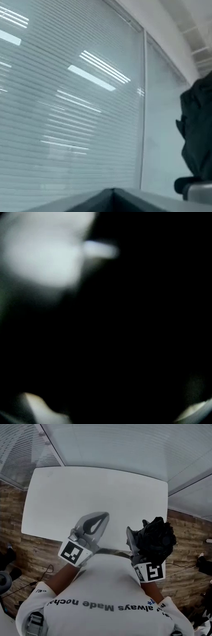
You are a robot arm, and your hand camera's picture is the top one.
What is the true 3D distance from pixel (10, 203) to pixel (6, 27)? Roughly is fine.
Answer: approximately 85cm
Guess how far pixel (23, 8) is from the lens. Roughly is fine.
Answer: approximately 67cm
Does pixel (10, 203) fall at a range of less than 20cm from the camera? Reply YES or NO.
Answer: NO
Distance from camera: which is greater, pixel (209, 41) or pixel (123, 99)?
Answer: pixel (209, 41)
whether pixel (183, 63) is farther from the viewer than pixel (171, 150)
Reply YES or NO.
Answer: YES
